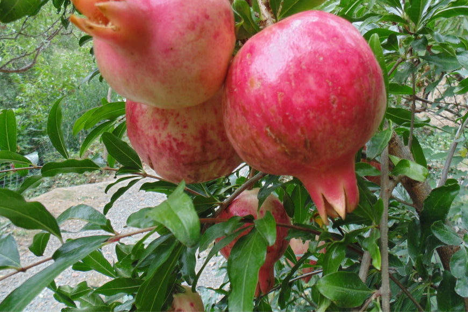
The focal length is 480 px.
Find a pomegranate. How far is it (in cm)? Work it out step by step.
Pixel: (305, 104)
Edges: (292, 15), (325, 221)
Apparent span = √((325 − 292)² + (221 − 15)²) = 209 px
Real span ≈ 10.9 cm
Distance = focal length × real span / apparent span = 480 × 10.9 / 209 = 25.0 cm
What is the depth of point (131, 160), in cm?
38.6
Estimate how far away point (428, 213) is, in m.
0.352
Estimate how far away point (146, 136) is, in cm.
30.3
